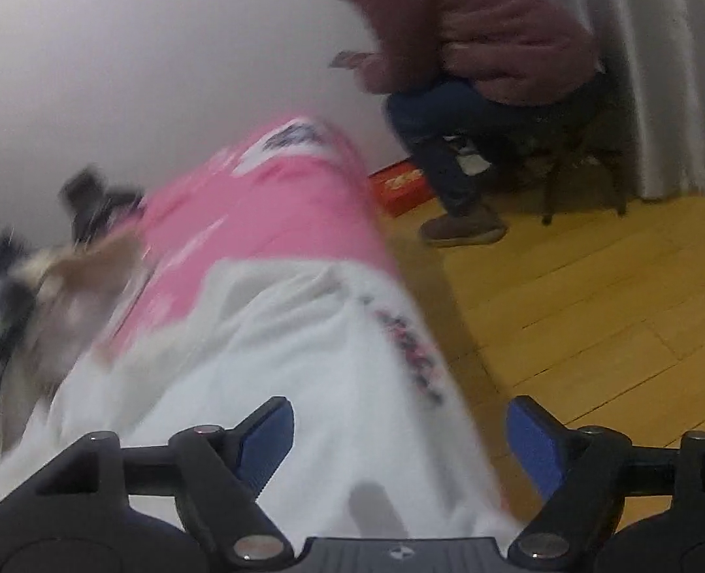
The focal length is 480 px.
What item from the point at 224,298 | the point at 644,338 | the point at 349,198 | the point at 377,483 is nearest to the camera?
the point at 377,483

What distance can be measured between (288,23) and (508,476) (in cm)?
144.4

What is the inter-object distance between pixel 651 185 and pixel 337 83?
3.394ft

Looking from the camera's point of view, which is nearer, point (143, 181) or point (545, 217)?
point (545, 217)

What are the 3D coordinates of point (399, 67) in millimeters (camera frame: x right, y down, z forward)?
(96, -489, 1010)

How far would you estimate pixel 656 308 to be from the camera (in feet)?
2.637

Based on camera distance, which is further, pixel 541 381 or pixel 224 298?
pixel 541 381

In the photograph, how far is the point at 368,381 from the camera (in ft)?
0.739

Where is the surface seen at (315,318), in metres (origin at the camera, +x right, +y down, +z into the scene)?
(-0.021, 0.018, 0.282)

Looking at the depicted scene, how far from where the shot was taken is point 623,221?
1054 millimetres

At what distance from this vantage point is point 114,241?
1.715 ft

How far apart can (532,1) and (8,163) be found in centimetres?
181.4

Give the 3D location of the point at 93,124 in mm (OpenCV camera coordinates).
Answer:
(-940, -572, 1499)

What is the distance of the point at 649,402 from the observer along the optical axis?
66.7 centimetres

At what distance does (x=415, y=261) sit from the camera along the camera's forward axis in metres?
1.308

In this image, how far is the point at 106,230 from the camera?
855 millimetres

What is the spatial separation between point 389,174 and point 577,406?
46.04 inches

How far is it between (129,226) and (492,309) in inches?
29.86

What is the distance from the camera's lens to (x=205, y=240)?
54.6 cm

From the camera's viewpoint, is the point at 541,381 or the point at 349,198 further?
the point at 541,381

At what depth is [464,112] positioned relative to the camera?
3.289ft

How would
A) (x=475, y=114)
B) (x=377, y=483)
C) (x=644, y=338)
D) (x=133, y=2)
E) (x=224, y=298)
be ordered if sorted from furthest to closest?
(x=133, y=2) > (x=475, y=114) > (x=644, y=338) > (x=224, y=298) > (x=377, y=483)

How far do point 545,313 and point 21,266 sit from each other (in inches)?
35.62
